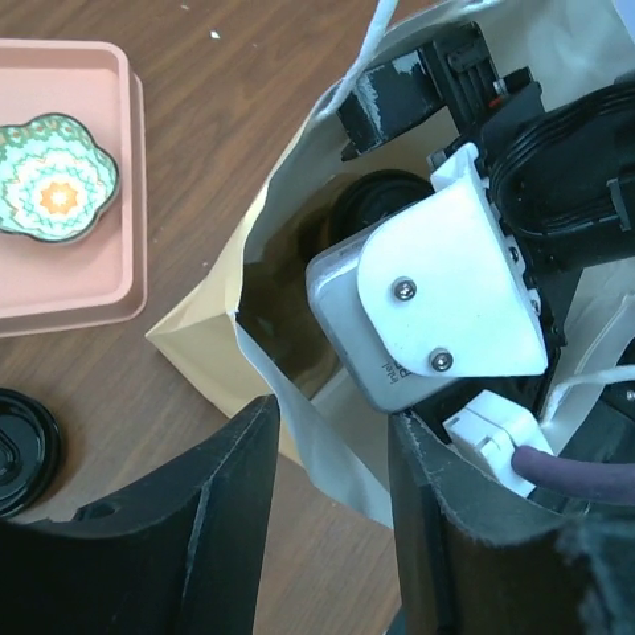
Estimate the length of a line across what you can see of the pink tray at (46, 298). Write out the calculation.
Actual size ≈ 23.5 cm
Edges: (37, 41), (37, 332)
Size in the image = 332 - 41 = 291 px
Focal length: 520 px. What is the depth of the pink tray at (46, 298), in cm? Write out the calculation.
Depth = focal length * actual size / size in the image = 520 * 23.5 / 291 = 42.0 cm
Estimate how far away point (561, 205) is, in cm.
16.1
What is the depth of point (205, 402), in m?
0.405
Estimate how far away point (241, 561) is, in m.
0.098
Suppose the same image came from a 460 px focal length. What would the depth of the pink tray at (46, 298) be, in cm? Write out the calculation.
Depth = focal length * actual size / size in the image = 460 * 23.5 / 291 = 37.1 cm
